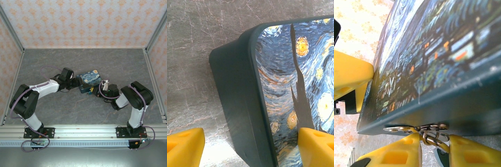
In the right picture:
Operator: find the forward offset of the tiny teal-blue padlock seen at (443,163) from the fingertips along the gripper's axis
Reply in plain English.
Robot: Only counting the approach direction, the tiny teal-blue padlock seen at (443,163) is forward of the fingertip plane by 0.015 m.
